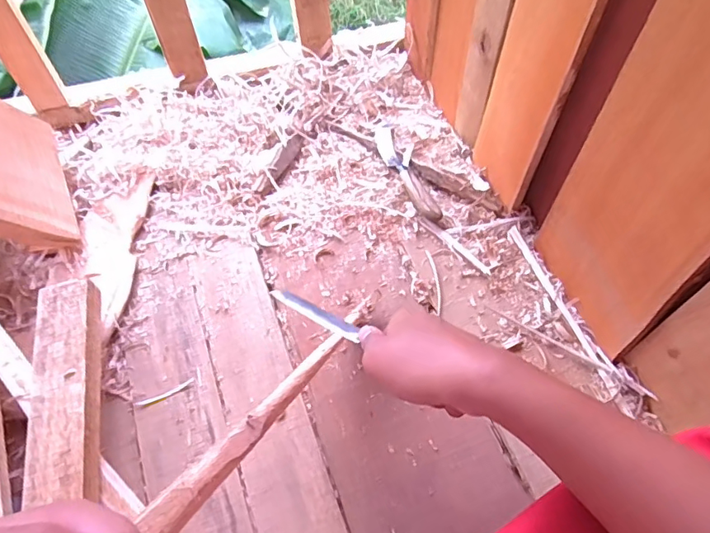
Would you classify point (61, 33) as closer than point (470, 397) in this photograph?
No

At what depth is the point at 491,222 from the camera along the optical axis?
0.675m

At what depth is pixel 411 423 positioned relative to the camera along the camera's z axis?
0.553 m

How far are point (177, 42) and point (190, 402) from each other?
509 mm

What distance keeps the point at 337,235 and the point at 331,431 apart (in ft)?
0.848

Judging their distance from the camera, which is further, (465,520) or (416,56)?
(416,56)

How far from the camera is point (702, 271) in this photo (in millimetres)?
410

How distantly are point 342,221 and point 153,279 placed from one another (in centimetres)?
25.2

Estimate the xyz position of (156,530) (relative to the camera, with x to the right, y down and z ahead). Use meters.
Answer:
(-0.070, 0.093, 0.183)

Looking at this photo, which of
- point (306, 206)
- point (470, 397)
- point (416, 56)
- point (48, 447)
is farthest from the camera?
point (416, 56)

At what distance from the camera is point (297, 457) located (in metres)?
0.533

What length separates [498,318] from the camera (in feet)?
1.994

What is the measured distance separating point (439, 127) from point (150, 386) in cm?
53.7

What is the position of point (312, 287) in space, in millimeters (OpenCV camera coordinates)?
(-52, 26, 648)

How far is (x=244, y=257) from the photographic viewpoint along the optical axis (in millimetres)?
670

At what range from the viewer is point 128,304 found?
0.633 m

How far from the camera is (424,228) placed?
26.81 inches

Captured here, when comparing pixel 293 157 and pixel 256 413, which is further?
pixel 293 157

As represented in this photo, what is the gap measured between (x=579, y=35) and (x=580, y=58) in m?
0.024

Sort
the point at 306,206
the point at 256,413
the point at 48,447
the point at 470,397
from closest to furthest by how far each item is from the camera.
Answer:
1. the point at 256,413
2. the point at 470,397
3. the point at 48,447
4. the point at 306,206

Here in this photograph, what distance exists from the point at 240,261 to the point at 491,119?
37.7 centimetres

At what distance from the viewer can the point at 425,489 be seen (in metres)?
0.520

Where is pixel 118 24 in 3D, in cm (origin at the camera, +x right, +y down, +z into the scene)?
(-67.0, -68.8, 148.7)
